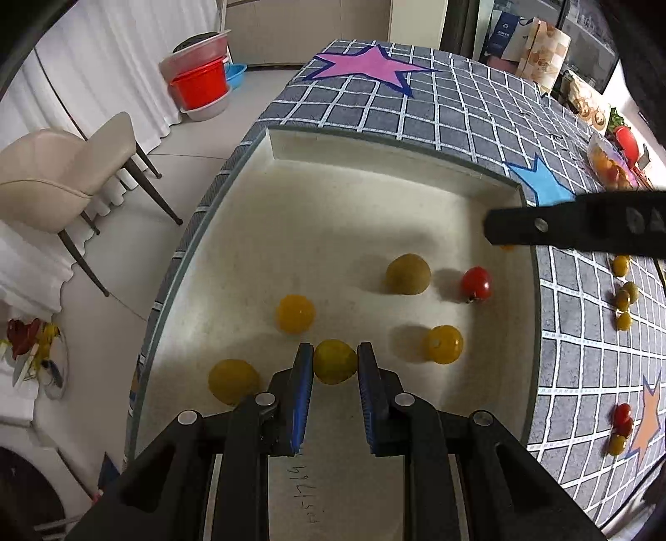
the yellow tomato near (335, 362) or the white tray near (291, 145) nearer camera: The yellow tomato.
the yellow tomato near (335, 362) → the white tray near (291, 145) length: 167mm.
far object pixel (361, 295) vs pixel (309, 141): Pixel (309, 141).
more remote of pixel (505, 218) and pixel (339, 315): Pixel (339, 315).
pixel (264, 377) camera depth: 134mm.
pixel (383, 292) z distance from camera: 152mm.
